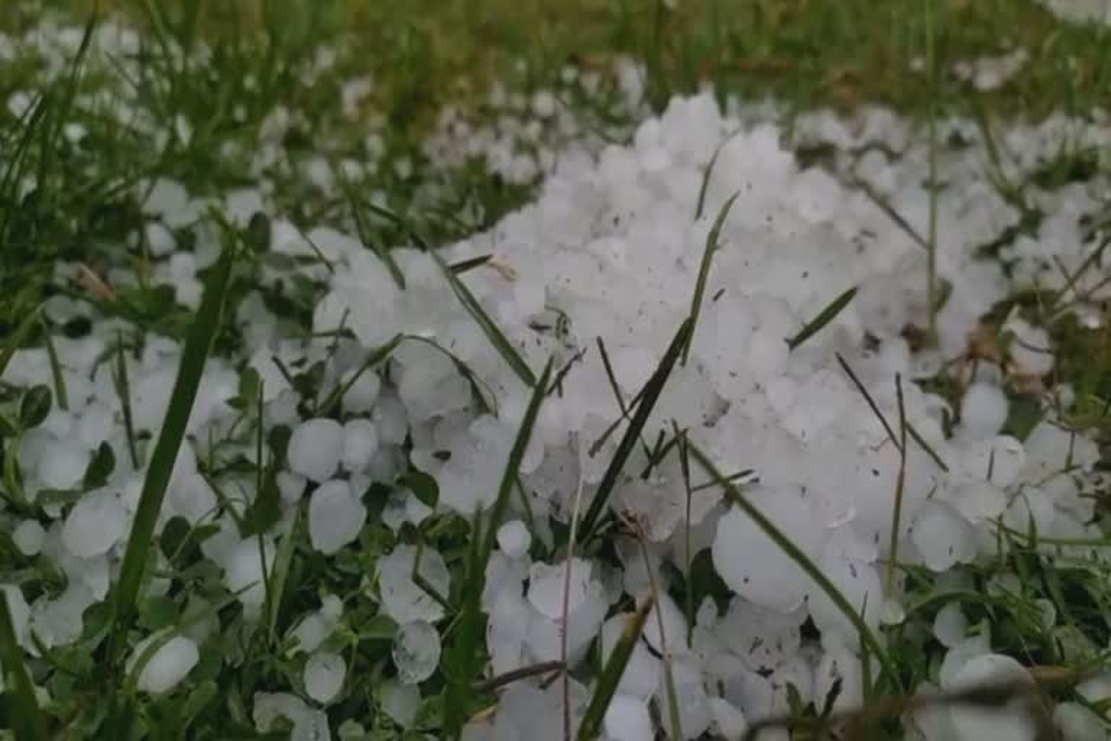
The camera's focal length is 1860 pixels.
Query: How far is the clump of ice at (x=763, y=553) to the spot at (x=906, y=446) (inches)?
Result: 1.8in
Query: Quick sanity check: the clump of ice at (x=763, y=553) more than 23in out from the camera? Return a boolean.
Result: false
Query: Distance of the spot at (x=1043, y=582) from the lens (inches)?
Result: 12.0in
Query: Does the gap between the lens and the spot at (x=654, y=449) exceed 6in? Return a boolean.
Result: true
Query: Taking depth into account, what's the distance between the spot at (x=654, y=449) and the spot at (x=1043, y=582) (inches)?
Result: 2.7in
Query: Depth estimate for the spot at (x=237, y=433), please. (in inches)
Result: 13.4in
